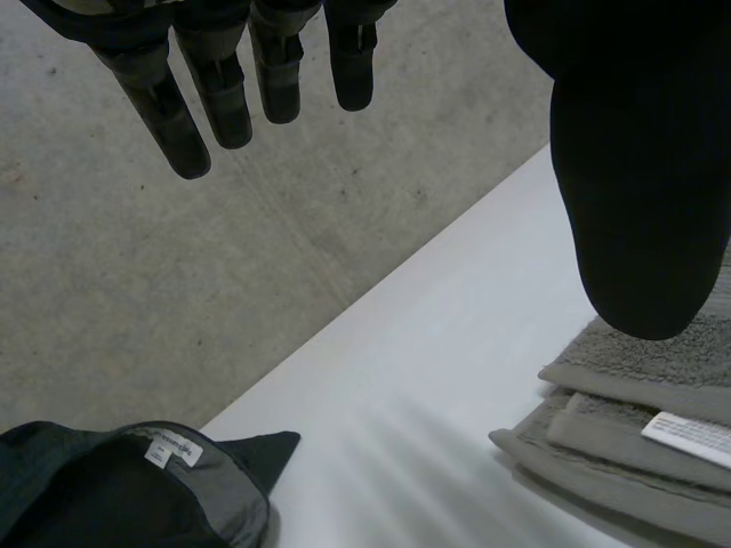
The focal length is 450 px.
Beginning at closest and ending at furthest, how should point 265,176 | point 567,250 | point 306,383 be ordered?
point 567,250, point 306,383, point 265,176

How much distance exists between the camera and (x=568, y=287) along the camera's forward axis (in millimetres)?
383

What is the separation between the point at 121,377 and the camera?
0.609 m

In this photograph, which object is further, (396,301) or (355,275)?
(355,275)

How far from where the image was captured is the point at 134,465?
0.366m

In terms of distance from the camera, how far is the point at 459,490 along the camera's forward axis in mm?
273

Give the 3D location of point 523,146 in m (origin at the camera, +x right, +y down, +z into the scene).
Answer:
(0.295, -0.247, 0.839)

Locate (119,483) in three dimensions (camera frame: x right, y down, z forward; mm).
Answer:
(-196, 164, 353)

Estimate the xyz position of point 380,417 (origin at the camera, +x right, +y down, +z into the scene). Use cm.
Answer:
(1.2, 12.1, 38.8)

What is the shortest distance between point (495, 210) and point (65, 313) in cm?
62.2

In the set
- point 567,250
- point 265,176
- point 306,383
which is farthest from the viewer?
point 265,176

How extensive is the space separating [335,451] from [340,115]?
0.517m

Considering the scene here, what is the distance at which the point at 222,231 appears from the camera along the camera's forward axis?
0.648 metres

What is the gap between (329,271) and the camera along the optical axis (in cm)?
71.1

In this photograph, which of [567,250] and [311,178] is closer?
[567,250]

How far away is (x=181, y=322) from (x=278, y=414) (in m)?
0.219

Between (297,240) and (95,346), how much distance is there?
312 mm

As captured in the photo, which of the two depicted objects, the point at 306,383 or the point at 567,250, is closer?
the point at 567,250

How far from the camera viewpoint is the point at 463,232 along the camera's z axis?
0.694 metres

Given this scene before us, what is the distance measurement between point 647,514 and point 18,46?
2.498 ft

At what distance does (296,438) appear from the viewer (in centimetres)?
42.7

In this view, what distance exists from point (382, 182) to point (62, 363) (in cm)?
52.6

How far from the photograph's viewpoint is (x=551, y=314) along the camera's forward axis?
0.366m
